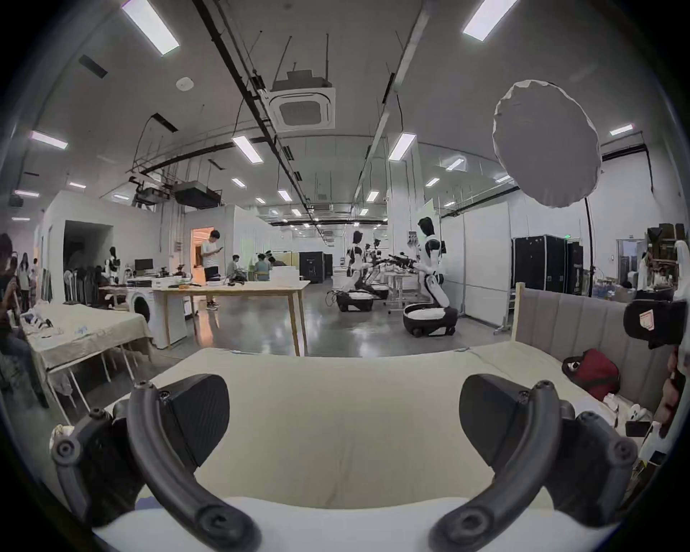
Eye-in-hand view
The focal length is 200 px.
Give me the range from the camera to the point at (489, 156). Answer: It's about 564.8 cm away.
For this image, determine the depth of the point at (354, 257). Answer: Estimated at 381.1 cm.
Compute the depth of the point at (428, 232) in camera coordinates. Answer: Close to 251.9 cm.
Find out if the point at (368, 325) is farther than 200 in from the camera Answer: no
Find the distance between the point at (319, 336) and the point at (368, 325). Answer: ~82.9 cm
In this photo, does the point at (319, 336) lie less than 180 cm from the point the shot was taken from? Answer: no
